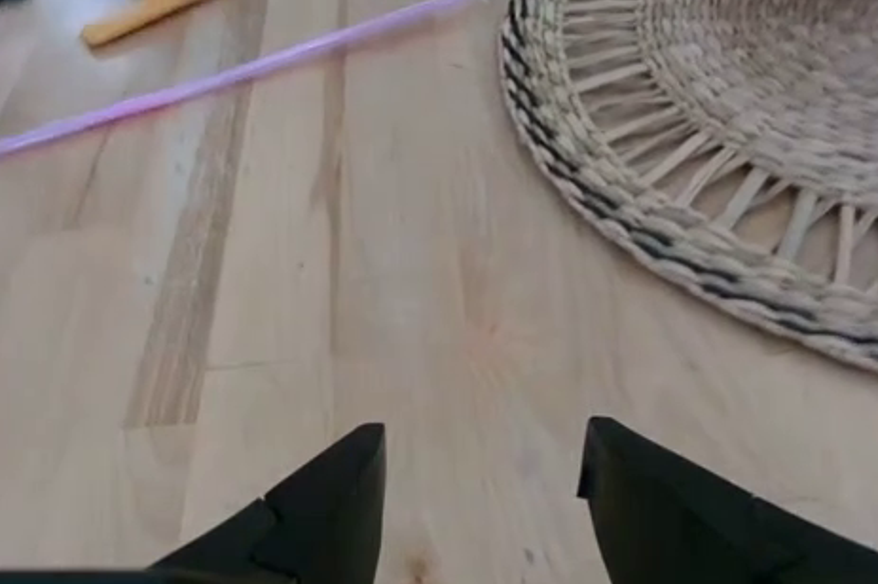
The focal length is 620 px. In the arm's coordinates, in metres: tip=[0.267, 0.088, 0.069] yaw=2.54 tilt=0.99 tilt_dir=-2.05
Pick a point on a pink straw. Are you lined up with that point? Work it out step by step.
Pink straw: pixel (35, 135)
Spot straight below the gripper: (505, 561)
Error right in the picture: about -0.219 m
Error up in the picture: about 0.213 m
Picture right, in the arm's axes = (cos(yaw), sin(yaw)) = (cos(2.54), sin(2.54)) = (-0.824, 0.566)
Picture up, in the arm's axes = (-sin(yaw), cos(yaw)) = (-0.566, -0.824)
Move = error right * picture right + error up * picture up = -0.219 * (-0.824, 0.566) + 0.213 * (-0.566, -0.824) = (0.060, -0.299) m
Target = tip + move = (0.267, 0.088) + (0.060, -0.299) = (0.327, -0.211) m
Distance to move = sqrt(0.060^2 + (-0.299)^2) = 0.305 m
Lined up (within 0.02 m)? 0.305 >= 0.02, so no
